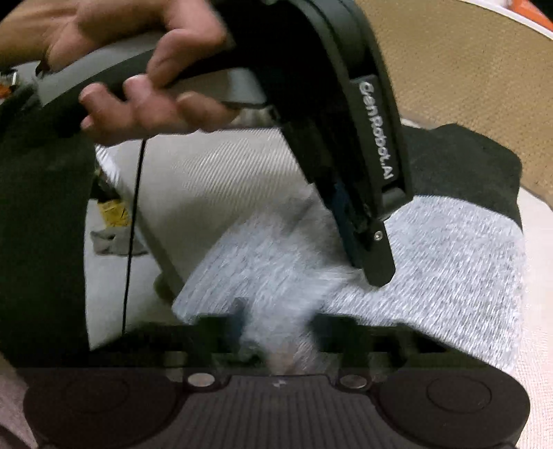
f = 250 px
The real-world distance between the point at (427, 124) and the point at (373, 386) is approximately 0.67 m.
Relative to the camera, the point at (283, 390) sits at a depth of 0.06 m.
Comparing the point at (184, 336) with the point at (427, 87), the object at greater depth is the point at (427, 87).
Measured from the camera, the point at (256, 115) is 0.39 m away.
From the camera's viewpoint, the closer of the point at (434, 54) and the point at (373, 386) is the point at (373, 386).
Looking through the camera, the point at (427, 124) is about 0.52 m away.
